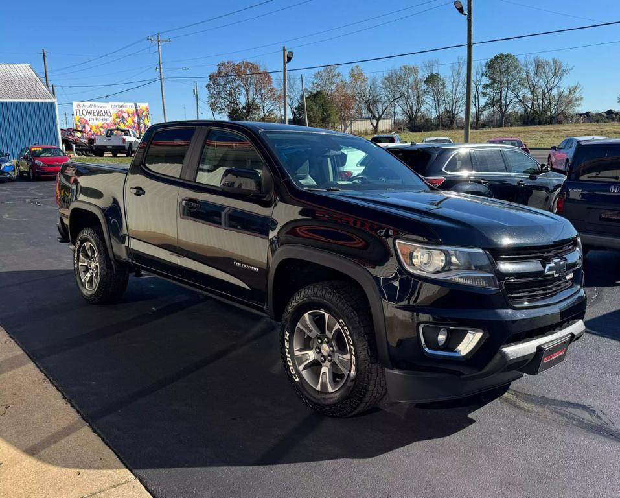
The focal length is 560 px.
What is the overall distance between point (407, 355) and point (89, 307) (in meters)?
3.93

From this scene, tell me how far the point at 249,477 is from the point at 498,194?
24.9ft

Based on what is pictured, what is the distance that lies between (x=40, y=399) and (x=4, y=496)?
1085 millimetres

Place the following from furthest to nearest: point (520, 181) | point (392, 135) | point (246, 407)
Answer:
point (392, 135)
point (520, 181)
point (246, 407)

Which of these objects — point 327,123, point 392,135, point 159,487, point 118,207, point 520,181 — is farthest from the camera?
point 327,123

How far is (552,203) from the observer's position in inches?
388

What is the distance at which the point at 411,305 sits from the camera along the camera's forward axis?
9.87 ft

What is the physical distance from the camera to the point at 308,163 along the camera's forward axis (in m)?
4.20

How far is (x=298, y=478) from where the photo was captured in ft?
9.50

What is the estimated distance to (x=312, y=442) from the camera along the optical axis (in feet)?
10.7

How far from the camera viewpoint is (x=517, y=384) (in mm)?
4094

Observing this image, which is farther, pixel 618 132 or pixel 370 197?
pixel 618 132

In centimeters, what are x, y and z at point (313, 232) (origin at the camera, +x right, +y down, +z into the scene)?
(2, -10, 352)

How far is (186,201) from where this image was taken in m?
4.50

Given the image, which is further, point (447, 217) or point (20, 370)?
point (20, 370)

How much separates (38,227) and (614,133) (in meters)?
55.3

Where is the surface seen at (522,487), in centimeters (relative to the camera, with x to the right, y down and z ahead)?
(107, 120, 283)

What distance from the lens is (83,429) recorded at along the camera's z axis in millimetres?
3344

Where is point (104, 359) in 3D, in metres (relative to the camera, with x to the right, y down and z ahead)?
(-1.62, 0.87, 4.44)

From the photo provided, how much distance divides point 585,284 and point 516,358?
4.52 m

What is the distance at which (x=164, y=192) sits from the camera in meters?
4.77

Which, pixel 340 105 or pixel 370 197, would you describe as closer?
pixel 370 197

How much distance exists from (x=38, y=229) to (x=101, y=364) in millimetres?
7745
